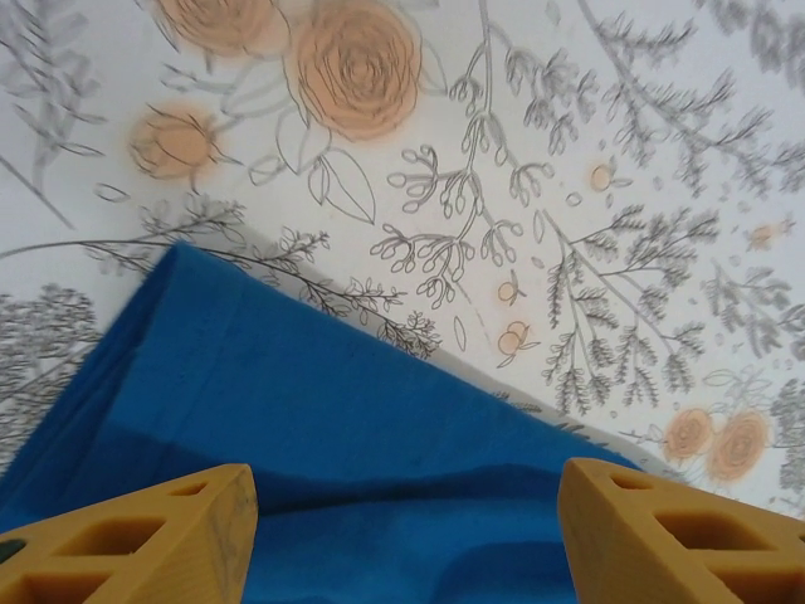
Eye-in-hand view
Along the tool axis, the blue cloth @ (x=406, y=485) sits beyond the tool tip by 58 mm.
